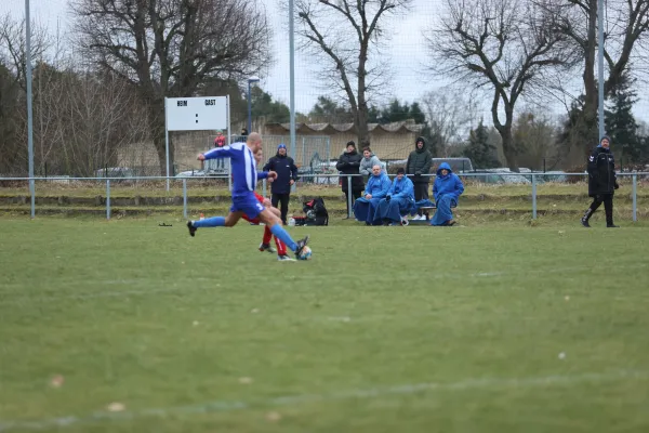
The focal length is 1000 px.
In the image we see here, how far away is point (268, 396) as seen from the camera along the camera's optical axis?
523cm

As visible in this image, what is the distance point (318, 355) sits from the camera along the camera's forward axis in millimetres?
6293

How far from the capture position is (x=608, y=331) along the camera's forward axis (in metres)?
7.15

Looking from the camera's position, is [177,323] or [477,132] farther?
[477,132]

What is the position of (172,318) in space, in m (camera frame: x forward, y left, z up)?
(7.94, 1.20, -0.81)

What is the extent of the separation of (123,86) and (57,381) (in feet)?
136

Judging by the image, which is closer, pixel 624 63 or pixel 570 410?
pixel 570 410

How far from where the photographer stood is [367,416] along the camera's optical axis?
4844 mm

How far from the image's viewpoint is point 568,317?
7789 millimetres

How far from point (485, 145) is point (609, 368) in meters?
58.6

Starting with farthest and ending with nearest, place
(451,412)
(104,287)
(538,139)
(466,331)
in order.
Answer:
(538,139) → (104,287) → (466,331) → (451,412)

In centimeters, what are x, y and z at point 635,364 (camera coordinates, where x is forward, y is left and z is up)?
(604, -187, -89)

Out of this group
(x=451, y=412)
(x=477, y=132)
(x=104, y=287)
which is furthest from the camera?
(x=477, y=132)

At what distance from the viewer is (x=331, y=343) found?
671 cm

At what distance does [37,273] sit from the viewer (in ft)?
39.1

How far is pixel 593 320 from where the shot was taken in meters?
7.62

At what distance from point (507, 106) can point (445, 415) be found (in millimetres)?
45584

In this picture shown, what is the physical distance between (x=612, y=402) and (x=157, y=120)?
1754 inches

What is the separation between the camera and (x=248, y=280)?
419 inches

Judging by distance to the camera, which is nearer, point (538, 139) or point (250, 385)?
point (250, 385)

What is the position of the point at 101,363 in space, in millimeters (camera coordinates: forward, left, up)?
(6191, 1377, -904)

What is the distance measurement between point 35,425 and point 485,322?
151 inches

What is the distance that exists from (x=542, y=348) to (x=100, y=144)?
1471 inches
